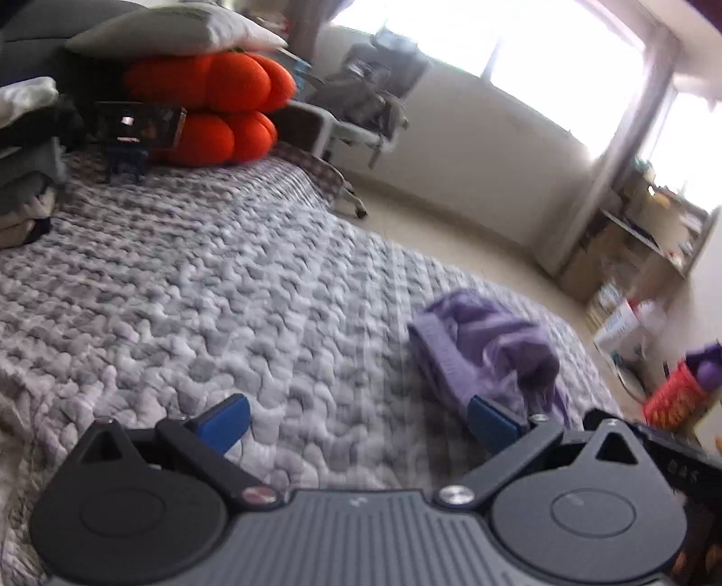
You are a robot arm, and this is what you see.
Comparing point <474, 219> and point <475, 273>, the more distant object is point <474, 219>.
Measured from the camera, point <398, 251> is 47.1 cm away.
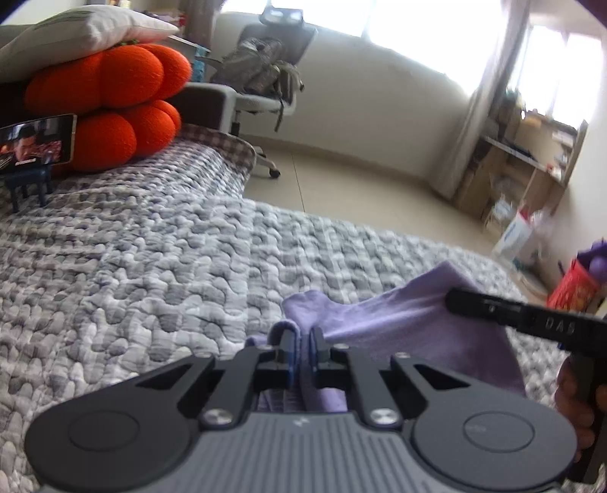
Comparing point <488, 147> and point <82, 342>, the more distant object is point <488, 147>.
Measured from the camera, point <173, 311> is 19.3 cm away.
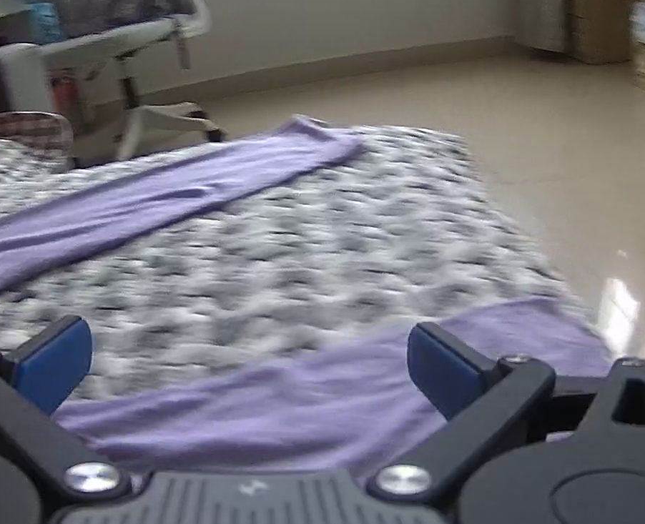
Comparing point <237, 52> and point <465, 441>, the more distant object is point <237, 52>.
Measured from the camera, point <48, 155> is 80.5 cm away.
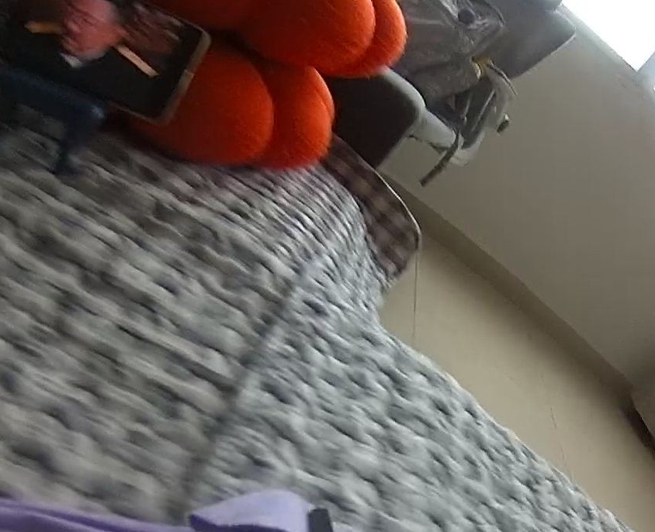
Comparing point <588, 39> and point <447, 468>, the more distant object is point <588, 39>.
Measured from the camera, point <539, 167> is 223.9 cm away.
